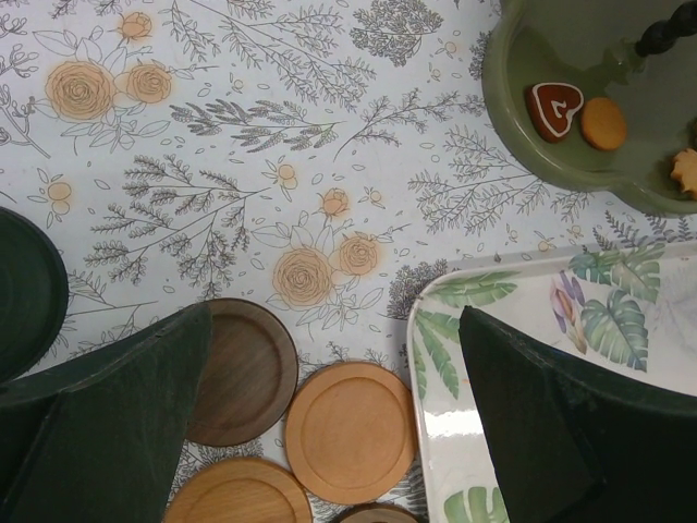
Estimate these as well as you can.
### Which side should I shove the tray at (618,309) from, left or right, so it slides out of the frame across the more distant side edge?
right

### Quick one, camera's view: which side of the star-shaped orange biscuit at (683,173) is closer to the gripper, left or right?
left

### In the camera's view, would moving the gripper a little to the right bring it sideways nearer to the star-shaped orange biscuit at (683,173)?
yes

